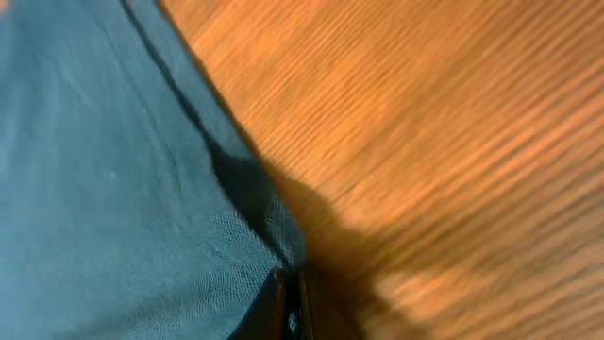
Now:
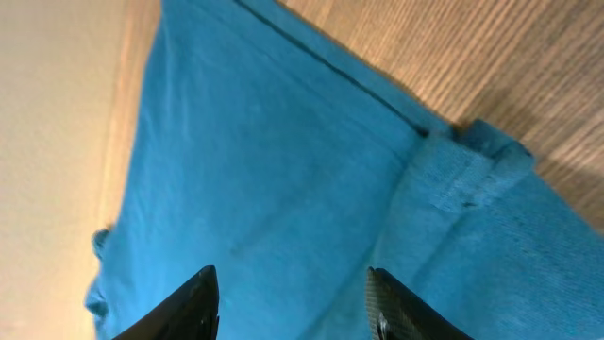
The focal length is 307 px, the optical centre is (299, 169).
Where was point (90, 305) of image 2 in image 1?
out of view
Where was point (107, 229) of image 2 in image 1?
out of view
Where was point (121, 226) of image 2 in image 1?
out of view
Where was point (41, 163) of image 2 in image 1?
out of view
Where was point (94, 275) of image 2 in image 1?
out of view
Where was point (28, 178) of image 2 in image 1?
out of view
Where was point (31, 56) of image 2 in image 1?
out of view
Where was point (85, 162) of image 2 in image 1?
out of view
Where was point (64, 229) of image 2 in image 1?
out of view
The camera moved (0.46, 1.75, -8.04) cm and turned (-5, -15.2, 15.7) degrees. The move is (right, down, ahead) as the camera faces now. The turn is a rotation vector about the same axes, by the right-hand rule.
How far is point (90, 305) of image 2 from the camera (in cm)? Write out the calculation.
Same point in image 1: out of view, so can't triangulate
Depth by eye ≈ 50.2 cm
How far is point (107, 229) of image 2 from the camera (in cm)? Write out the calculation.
Same point in image 1: out of view, so can't triangulate
Depth by eye ≈ 49.3 cm
